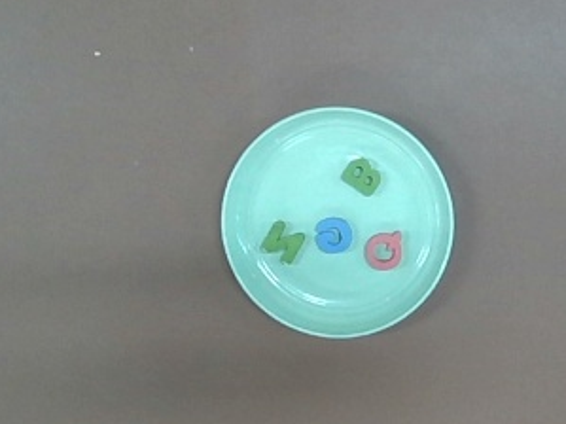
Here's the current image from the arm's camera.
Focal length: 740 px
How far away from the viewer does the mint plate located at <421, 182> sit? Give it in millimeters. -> Estimated at 626mm.
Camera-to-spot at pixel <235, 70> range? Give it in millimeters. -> I'd estimate 652mm.
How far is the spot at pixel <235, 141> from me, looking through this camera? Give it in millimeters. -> Roughly 658mm.
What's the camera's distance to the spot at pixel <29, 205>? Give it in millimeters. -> Maybe 697mm.
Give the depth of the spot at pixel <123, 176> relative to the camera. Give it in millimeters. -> The depth is 679mm.
